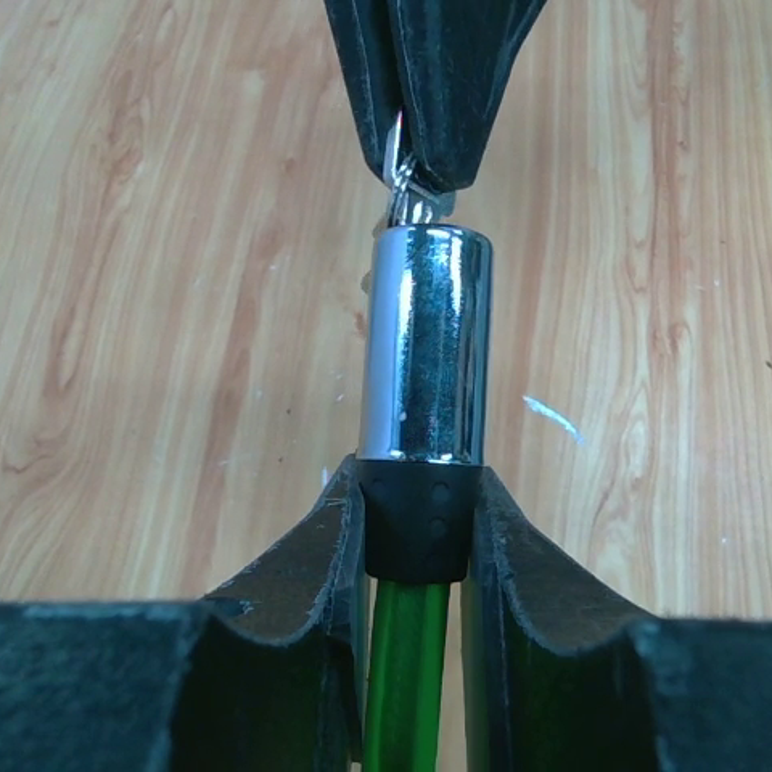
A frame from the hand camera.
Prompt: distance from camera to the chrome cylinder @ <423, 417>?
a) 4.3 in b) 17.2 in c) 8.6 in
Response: a)

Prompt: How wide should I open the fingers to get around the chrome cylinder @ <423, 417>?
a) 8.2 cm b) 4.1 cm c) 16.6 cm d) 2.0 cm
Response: d)

